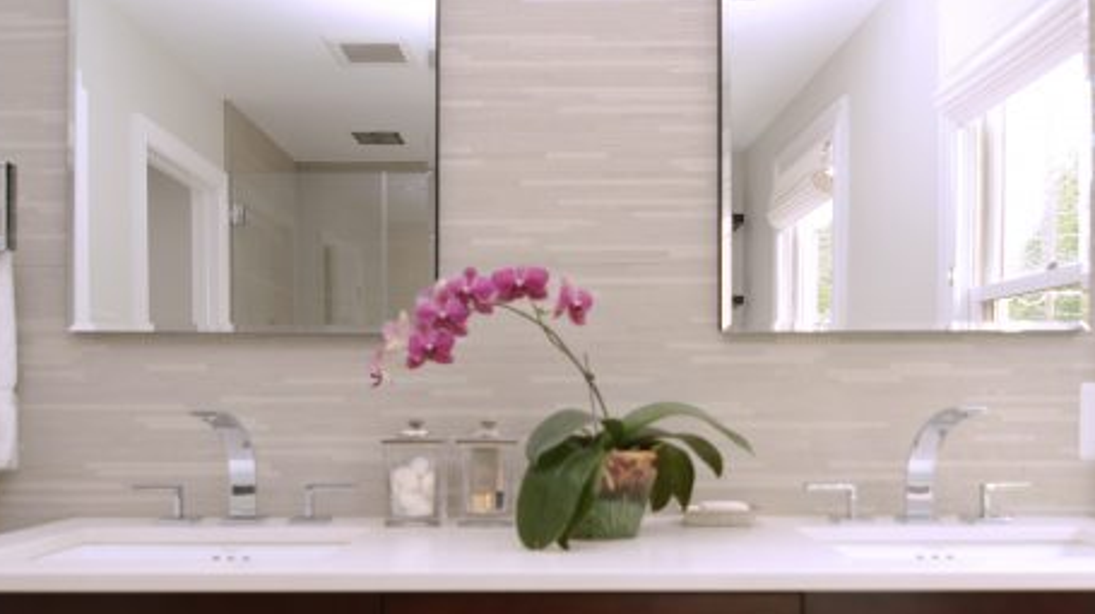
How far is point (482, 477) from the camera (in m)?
1.555
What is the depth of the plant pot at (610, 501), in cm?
137.1
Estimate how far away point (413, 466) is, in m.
1.565
